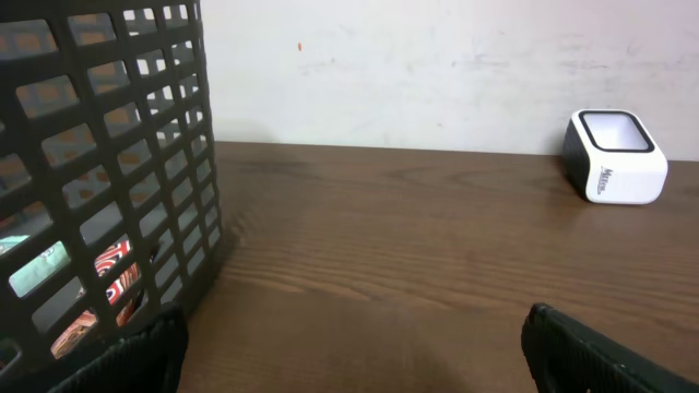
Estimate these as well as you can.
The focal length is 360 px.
Checking alignment with the grey plastic lattice basket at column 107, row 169: does the arm go left or right? -> left
How far should the end effector advance along its axis to be level with the grey plastic lattice basket? -> about 0.101 m
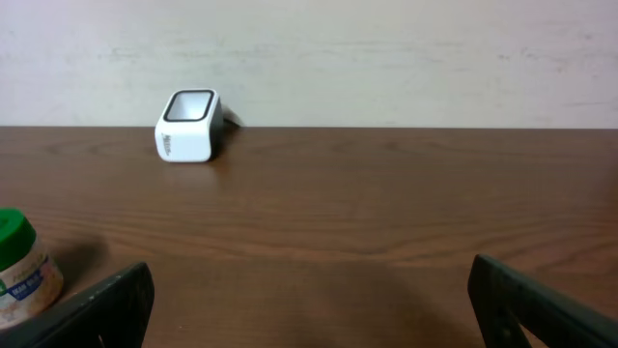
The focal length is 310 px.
Checking alignment with the green cap: does the arm go left or right? -> left
How far should the end effector advance along its axis to be level with the green cap? -> about 0.133 m
